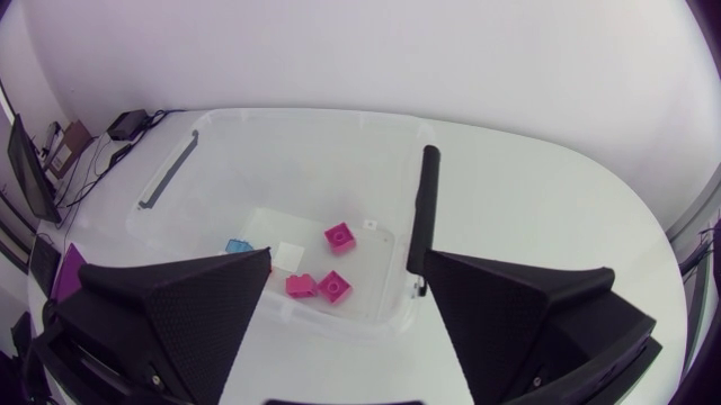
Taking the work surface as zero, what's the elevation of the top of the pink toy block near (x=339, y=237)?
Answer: It reaches 2.3 cm.
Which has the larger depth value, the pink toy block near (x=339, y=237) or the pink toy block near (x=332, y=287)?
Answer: I think the pink toy block near (x=339, y=237).
